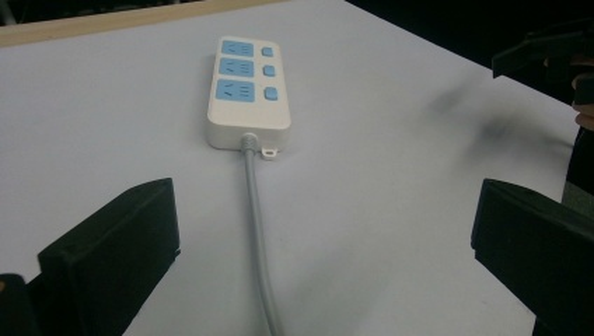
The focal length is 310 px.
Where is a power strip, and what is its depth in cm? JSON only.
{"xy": [248, 104], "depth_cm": 27.2}
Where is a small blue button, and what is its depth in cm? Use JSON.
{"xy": [271, 94], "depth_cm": 28.6}
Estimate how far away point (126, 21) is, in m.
0.39
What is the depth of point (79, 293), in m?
0.05
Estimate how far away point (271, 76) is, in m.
0.31
